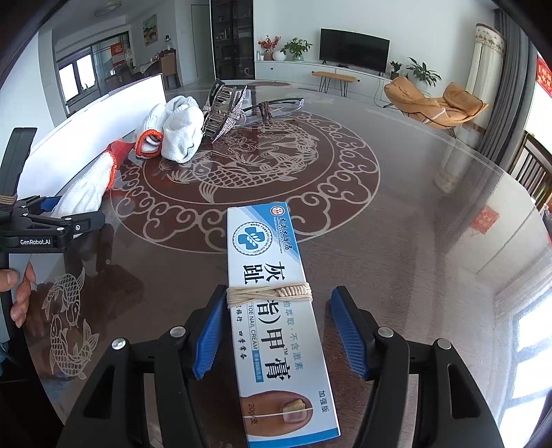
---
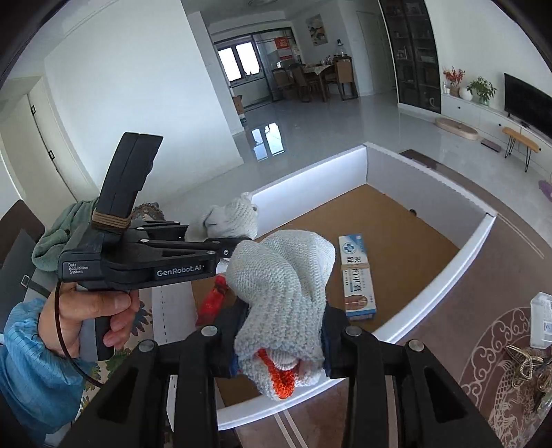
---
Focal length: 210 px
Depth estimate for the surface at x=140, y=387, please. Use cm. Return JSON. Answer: {"result_cm": 4.6}
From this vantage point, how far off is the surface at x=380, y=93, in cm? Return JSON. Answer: {"result_cm": 348.2}
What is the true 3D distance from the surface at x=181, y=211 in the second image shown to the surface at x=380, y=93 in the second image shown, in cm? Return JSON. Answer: {"result_cm": 457.2}
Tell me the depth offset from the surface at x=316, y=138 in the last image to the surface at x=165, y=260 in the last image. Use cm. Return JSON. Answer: {"result_cm": -209.4}
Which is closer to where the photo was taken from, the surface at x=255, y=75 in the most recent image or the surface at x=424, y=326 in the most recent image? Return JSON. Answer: {"result": "surface at x=424, y=326 in the most recent image"}
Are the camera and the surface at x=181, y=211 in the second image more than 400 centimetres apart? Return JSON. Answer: {"result": false}
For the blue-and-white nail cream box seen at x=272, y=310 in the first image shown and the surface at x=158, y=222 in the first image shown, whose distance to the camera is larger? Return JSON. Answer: {"result": "surface at x=158, y=222 in the first image shown"}
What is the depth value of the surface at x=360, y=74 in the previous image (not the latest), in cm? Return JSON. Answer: {"result_cm": 181.5}
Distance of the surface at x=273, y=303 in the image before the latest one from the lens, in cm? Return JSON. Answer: {"result_cm": 9.9}
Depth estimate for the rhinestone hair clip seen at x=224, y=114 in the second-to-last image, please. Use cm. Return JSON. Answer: {"result_cm": 22.9}
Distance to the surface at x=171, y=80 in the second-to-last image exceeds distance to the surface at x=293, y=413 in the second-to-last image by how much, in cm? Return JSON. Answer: {"result_cm": 293.3}
